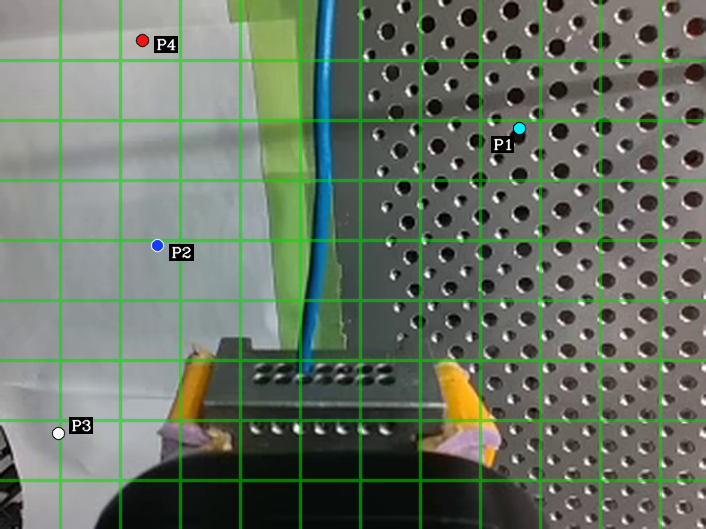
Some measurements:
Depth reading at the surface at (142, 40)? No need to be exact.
38 cm

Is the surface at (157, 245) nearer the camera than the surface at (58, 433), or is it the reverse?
The surface at (157, 245)

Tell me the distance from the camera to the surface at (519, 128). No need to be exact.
35 cm

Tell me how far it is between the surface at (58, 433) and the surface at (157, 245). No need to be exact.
20 cm

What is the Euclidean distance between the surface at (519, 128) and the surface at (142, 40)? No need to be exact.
22 cm

